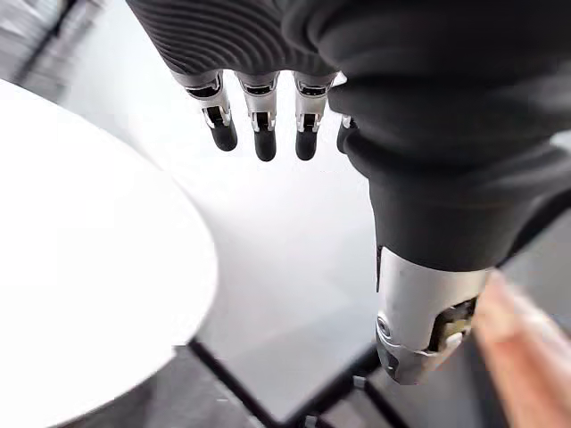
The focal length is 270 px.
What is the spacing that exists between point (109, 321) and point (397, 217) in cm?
20.8

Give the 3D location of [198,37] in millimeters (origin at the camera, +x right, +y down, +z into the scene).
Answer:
(-28, -54, 80)

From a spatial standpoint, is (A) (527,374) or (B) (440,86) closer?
(B) (440,86)

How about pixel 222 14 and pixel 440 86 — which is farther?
pixel 222 14

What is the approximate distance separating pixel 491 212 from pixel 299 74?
0.092m

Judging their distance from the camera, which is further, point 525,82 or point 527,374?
point 527,374

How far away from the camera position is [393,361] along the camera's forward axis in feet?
0.361

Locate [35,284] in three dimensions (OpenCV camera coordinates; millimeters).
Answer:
(-174, 42, 181)

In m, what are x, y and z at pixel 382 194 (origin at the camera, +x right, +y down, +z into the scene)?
(0.024, -0.007, 0.071)

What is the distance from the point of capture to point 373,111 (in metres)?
0.057

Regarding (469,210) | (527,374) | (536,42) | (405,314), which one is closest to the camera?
(536,42)

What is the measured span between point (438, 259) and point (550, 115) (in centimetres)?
3.9

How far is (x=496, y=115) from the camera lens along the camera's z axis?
4.7 centimetres

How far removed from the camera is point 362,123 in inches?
2.46

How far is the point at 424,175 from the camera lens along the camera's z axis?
6.0 centimetres

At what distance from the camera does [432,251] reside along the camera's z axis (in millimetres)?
72

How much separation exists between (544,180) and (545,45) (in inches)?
1.10

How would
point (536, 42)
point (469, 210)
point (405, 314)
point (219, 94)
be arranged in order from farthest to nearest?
point (219, 94) → point (405, 314) → point (469, 210) → point (536, 42)

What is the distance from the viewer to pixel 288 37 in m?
0.067

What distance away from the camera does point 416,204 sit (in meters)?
0.065

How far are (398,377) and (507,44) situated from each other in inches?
4.75

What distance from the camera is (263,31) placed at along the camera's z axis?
7.5 centimetres

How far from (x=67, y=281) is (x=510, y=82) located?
0.255 meters
